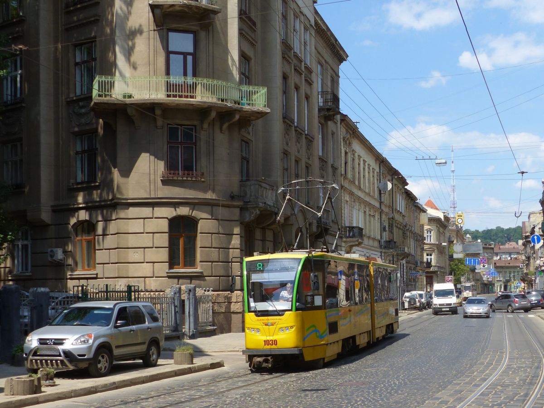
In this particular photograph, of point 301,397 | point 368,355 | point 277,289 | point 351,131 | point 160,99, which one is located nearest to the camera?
point 301,397

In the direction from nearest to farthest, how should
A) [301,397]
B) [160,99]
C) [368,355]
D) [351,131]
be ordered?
[301,397] < [368,355] < [160,99] < [351,131]

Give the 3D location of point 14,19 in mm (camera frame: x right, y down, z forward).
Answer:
(-11587, -8320, 32469)

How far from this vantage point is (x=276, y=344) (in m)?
17.9

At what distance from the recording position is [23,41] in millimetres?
32188

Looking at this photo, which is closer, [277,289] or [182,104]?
[277,289]

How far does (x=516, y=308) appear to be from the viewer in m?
57.5

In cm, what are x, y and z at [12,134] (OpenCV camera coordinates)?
(-1174, -315, 3262)

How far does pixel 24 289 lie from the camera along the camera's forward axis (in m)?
32.0

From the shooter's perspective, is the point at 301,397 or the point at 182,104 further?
the point at 182,104

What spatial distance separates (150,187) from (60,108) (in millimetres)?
5946

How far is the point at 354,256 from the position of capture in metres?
24.1

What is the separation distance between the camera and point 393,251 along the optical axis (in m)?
70.2

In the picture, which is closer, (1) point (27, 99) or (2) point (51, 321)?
(2) point (51, 321)

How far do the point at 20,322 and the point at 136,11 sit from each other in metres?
14.6

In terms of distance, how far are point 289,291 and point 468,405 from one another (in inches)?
278

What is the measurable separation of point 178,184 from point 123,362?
11.2 metres

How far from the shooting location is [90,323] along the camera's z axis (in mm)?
17125

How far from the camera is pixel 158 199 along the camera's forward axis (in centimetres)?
2941

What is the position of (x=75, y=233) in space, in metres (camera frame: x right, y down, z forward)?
(-8.48, 1.28, 31.11)

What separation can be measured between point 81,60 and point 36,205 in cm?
657

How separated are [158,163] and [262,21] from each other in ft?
36.2

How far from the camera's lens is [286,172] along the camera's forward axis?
126ft
